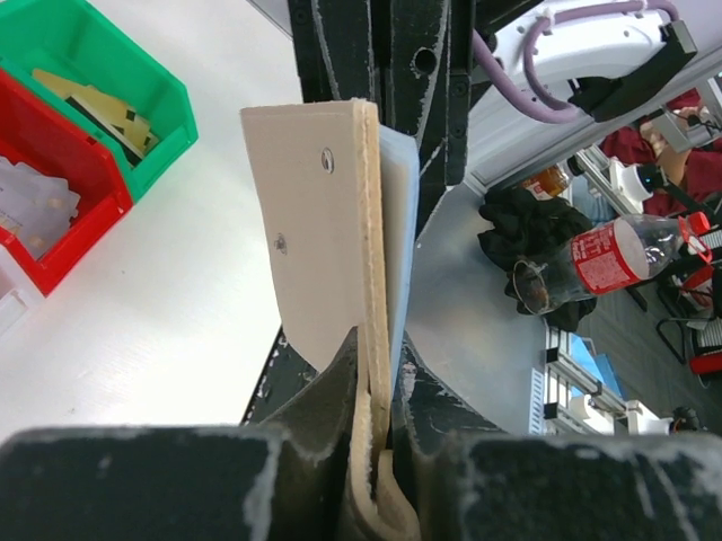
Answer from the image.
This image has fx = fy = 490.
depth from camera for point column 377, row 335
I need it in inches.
Roughly 4.0 inches.
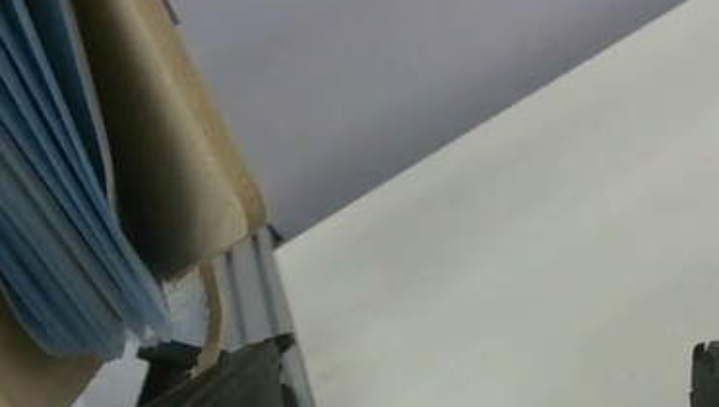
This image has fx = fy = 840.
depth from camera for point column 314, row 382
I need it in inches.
Roughly 25.6 inches.
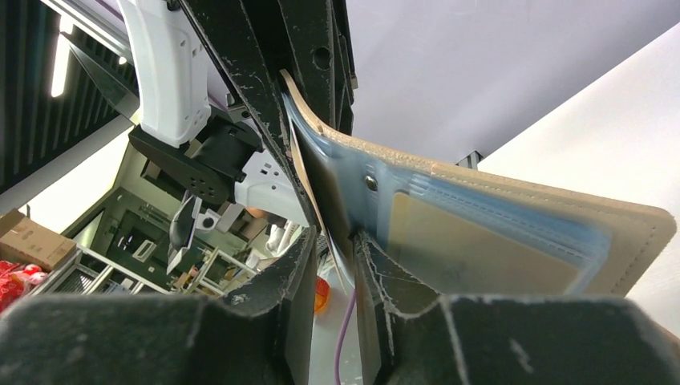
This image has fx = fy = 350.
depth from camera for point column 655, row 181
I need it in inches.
Roughly 13.8 inches.
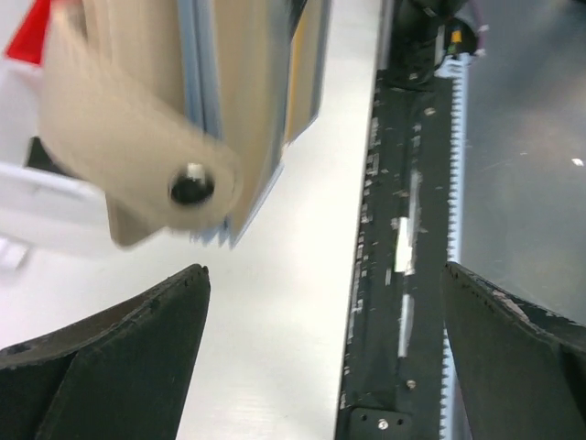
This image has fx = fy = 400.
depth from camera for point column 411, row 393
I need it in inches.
Roughly 17.0 inches.
